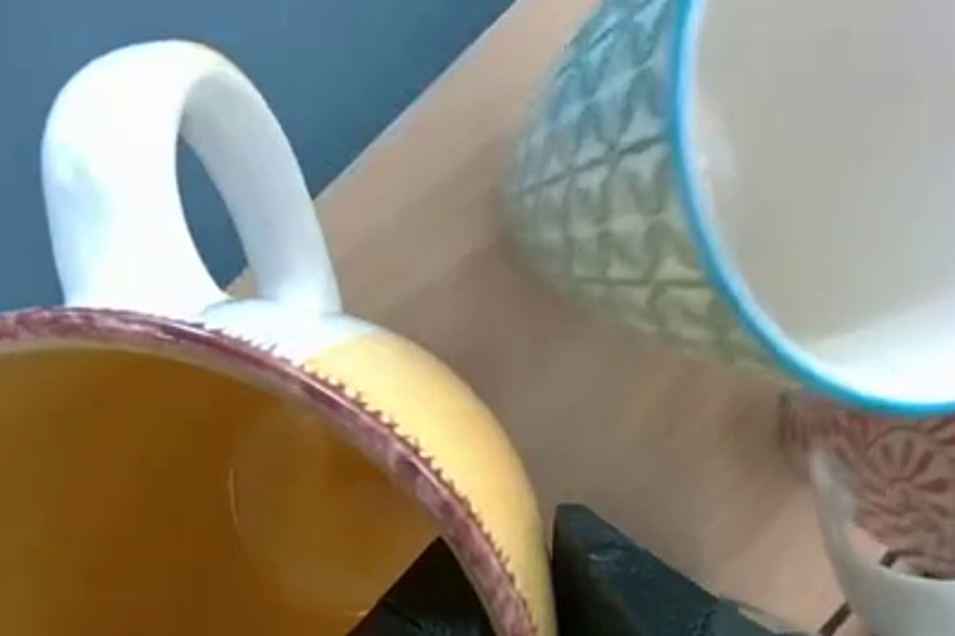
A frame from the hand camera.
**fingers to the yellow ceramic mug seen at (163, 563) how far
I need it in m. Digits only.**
0.072

